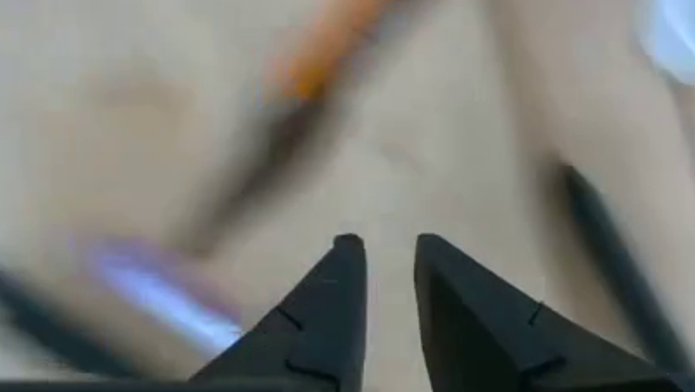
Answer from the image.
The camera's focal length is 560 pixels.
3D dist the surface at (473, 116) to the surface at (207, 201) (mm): 75
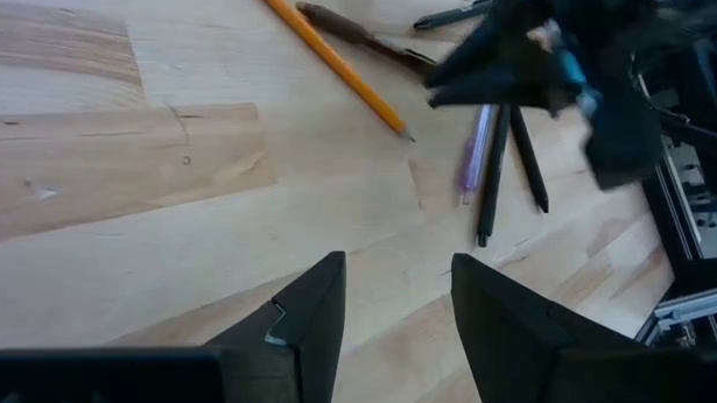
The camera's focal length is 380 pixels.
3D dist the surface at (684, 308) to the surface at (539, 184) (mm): 283
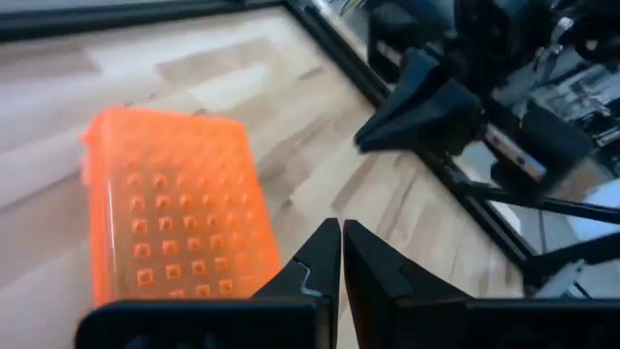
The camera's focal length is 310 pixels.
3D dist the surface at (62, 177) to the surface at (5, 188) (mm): 34
